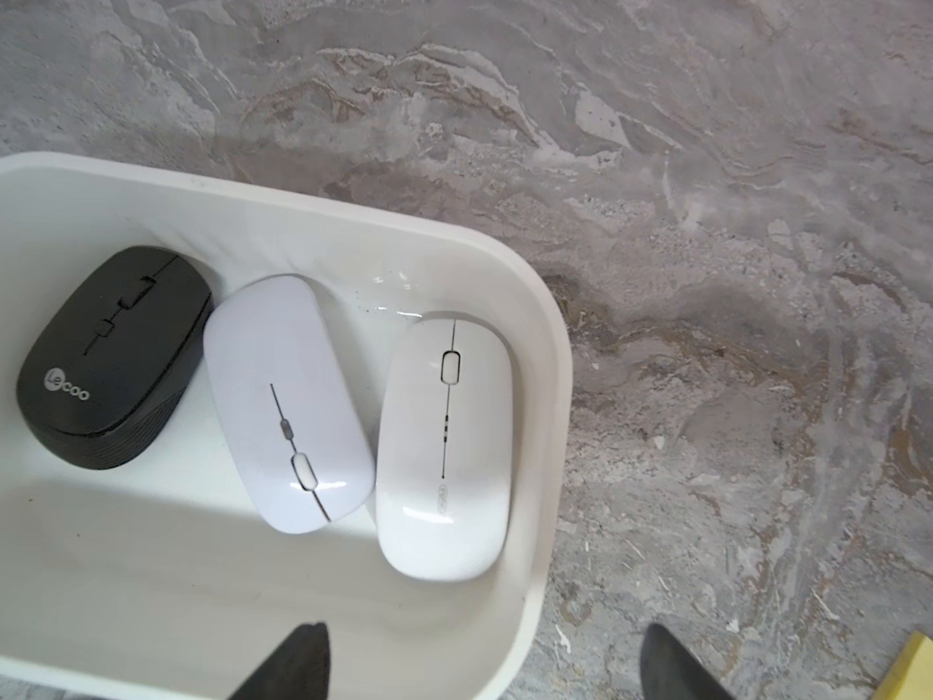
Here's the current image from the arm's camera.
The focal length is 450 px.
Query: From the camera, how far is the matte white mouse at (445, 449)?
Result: The matte white mouse at (445, 449) sits 186 millimetres from the camera.
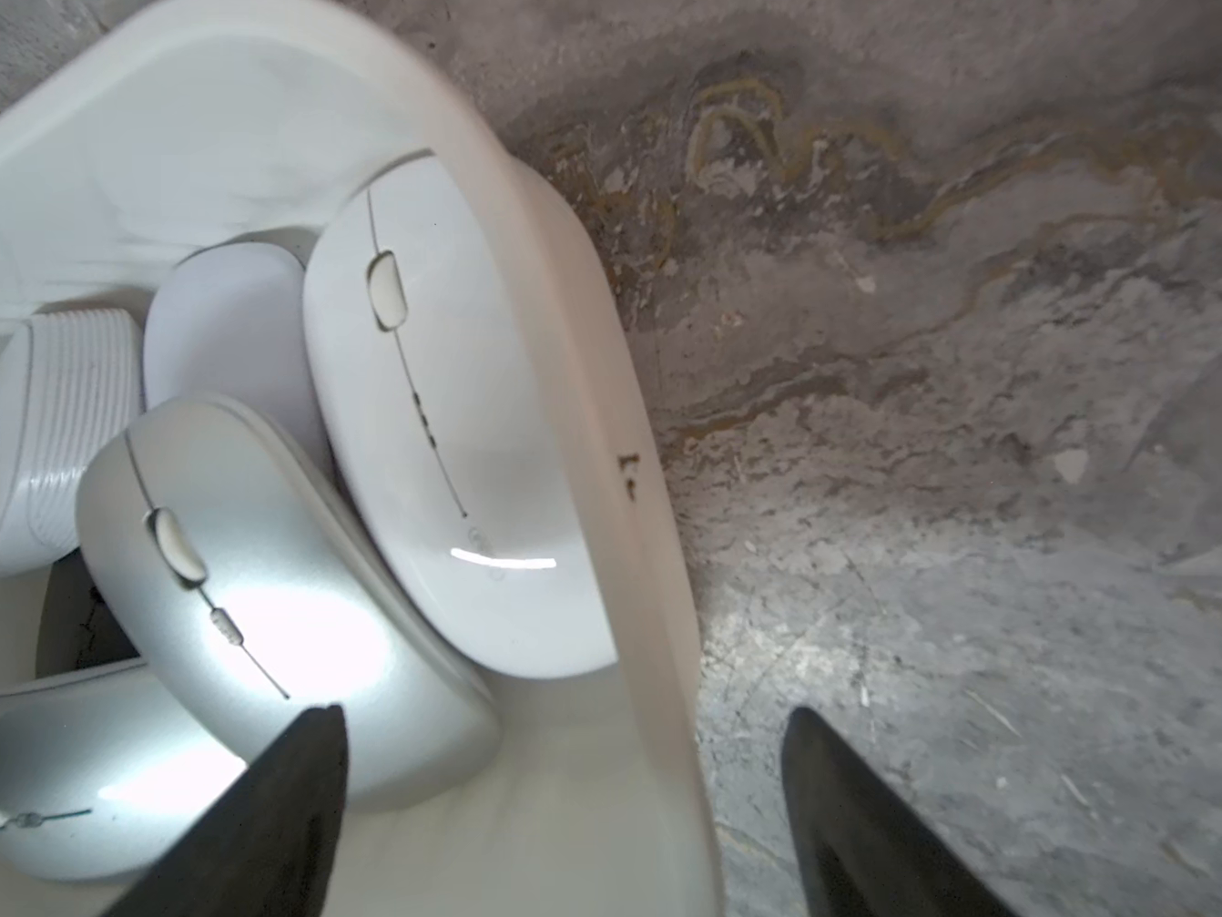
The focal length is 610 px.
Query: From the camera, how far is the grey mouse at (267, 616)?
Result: The grey mouse at (267, 616) sits 128 millimetres from the camera.
